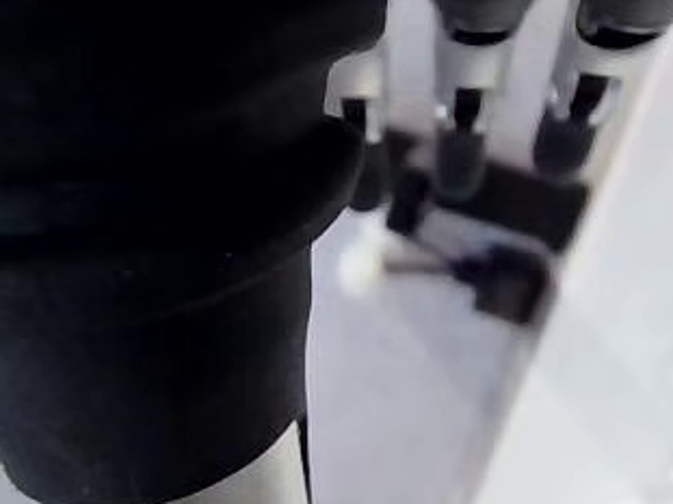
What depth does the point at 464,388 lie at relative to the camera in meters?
0.54

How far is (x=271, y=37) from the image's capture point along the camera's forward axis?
5.4 centimetres

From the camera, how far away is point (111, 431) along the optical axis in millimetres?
69

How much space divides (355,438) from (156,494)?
0.52m

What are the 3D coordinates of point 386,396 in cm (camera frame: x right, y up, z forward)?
(4.4, -12.6, 56.0)

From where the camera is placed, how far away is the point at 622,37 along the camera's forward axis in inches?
4.69

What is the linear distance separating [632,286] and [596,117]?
25.9cm

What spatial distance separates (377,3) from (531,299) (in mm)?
432

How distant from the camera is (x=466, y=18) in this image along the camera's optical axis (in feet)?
0.40

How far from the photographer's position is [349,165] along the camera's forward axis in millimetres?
69

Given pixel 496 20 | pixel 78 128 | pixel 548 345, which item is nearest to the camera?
pixel 78 128

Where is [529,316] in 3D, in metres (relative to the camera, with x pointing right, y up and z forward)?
(0.144, -0.048, 0.470)

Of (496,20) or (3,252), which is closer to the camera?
(3,252)

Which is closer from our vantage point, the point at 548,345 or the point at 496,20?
the point at 496,20

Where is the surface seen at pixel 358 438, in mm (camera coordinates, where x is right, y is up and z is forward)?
(21, -166, 577)

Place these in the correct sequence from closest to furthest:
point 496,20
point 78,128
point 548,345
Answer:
point 78,128
point 496,20
point 548,345

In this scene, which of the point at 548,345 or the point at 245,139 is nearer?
the point at 245,139

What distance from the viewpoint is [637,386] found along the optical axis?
0.38m

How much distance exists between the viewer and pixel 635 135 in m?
0.36

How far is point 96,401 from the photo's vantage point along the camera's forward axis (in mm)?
67

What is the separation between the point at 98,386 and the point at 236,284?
0.056ft
